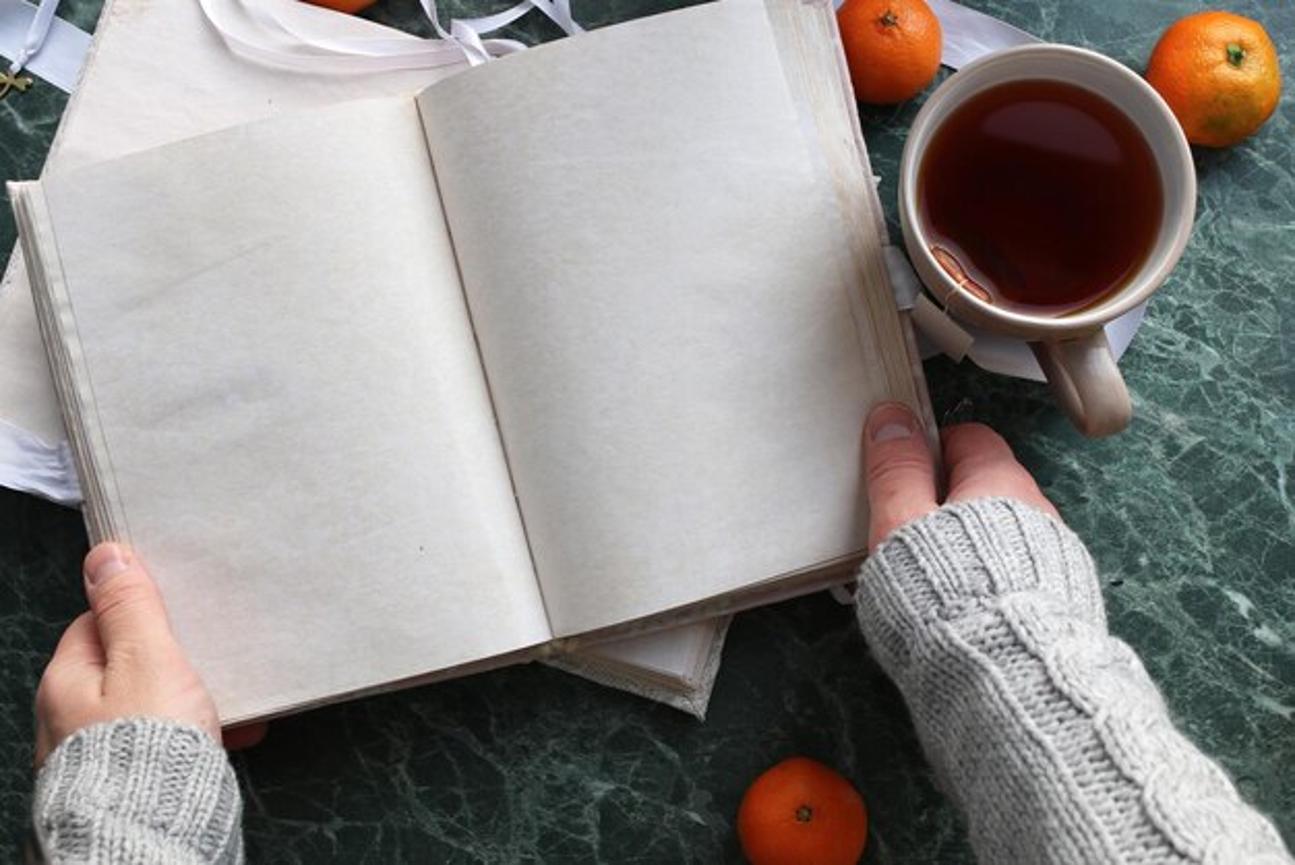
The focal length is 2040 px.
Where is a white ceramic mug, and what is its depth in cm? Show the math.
Pixel: (1082, 327)
Endpoints: (1037, 46), (1091, 435)
Apparent size = sqrt((1091 - 1037)^2 + (435 - 46)^2) = 393 px
Actual size: about 13.3 cm
Depth = focal length * actual size / apparent size = 2040 * 13.3 / 393 = 69.0 cm
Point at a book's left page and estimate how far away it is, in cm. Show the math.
Pixel: (284, 402)
Endpoints: (178, 147), (396, 681)
Apparent size = sqrt((396 - 178)^2 + (681 - 147)^2) = 577 px
Actual size: about 20.6 cm
Depth = focal length * actual size / apparent size = 2040 * 20.6 / 577 = 72.8 cm
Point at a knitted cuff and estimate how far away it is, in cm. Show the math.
Pixel: (969, 574)
Endpoints: (859, 601), (1082, 545)
Apparent size = sqrt((1082 - 859)^2 + (601 - 545)^2) = 230 px
Actual size: about 8.0 cm
Depth = focal length * actual size / apparent size = 2040 * 8.0 / 230 = 71.0 cm
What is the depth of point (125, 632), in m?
0.72
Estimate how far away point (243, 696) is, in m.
0.73
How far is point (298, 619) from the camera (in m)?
0.73
